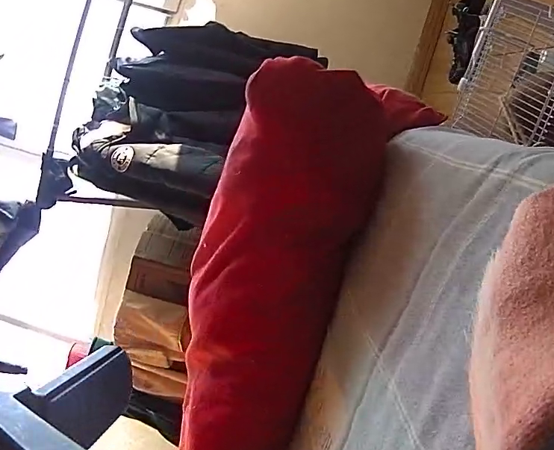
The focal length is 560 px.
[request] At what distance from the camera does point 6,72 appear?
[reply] Roughly 2.17m
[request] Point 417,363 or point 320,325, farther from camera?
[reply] Point 320,325
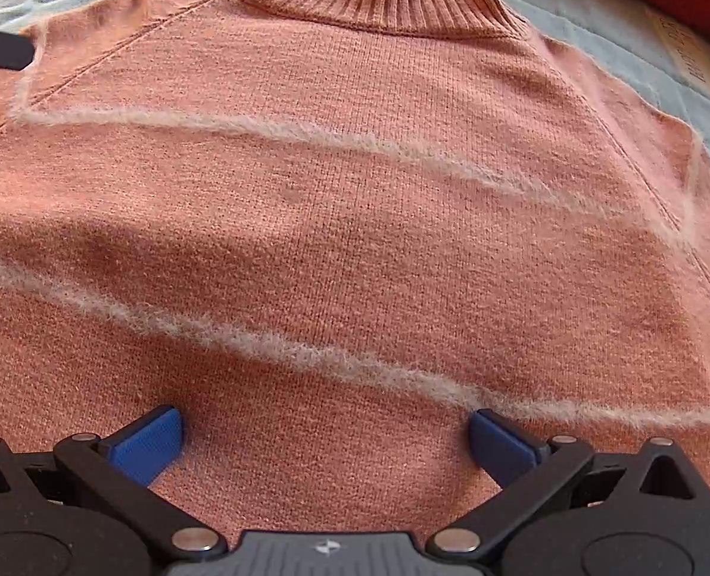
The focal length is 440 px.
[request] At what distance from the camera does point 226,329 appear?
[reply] Roughly 0.14m
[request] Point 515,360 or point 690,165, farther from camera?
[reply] Point 690,165
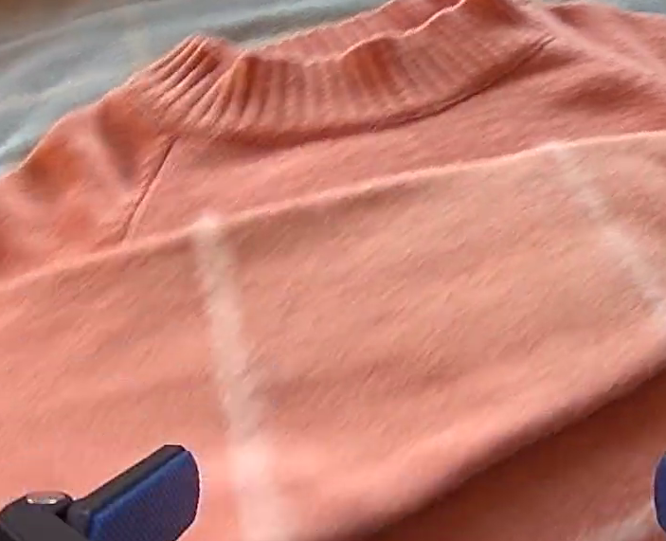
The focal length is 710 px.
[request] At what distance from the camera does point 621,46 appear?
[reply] Roughly 0.32m
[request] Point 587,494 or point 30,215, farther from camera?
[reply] Point 30,215
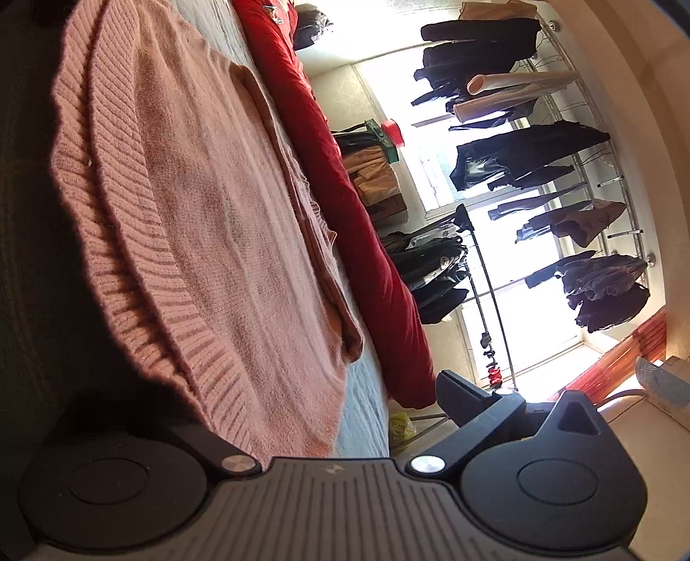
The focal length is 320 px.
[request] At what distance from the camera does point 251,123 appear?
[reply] Roughly 0.34m
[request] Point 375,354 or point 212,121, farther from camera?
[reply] Point 375,354
